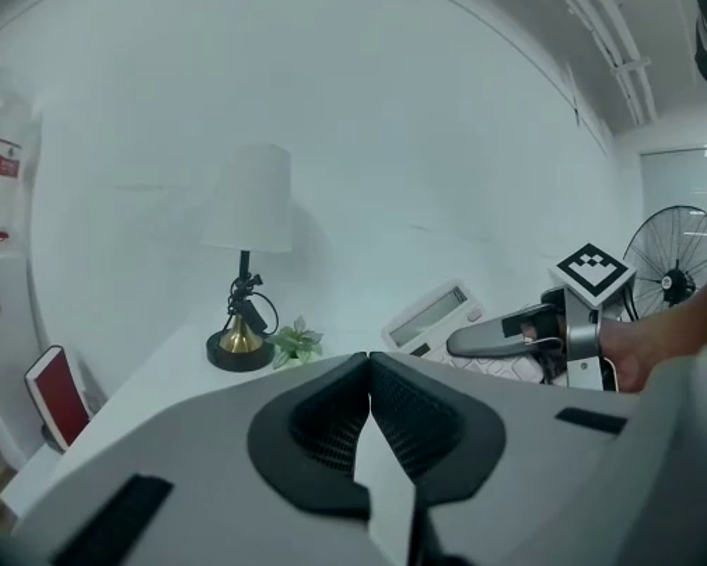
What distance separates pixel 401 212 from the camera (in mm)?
537

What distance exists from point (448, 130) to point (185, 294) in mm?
875

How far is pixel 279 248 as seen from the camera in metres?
0.327

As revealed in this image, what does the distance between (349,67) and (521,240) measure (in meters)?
0.870

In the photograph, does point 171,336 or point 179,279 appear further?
point 179,279

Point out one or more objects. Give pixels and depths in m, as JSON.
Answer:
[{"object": "calculator", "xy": [430, 317], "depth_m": 0.236}]

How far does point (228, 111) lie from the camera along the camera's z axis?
367mm

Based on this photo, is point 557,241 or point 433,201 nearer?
point 433,201

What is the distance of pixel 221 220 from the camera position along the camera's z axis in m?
0.274

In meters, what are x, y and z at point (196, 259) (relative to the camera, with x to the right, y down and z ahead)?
(-0.365, -0.044, 0.429)

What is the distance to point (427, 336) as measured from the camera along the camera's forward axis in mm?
228

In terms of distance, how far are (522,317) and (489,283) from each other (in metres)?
0.617

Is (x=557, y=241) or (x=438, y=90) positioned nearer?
(x=438, y=90)

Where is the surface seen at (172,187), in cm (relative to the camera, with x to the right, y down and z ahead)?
(-42.6, -20.9, 37.6)

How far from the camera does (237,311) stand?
0.354 metres

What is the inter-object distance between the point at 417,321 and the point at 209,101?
25.63 inches

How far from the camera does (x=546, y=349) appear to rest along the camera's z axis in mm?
151

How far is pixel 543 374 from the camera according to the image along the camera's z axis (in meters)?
0.159
